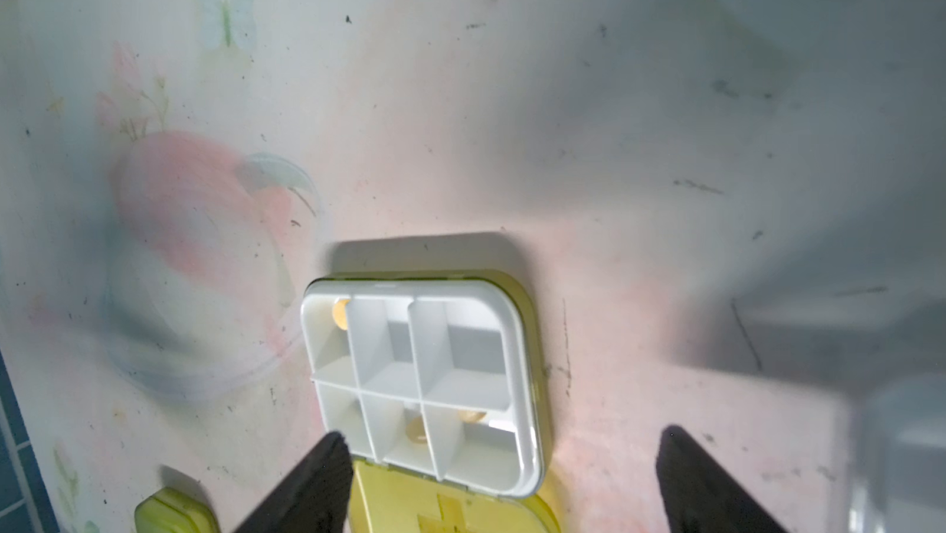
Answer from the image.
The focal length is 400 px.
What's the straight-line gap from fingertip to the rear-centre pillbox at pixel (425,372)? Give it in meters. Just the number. 0.049
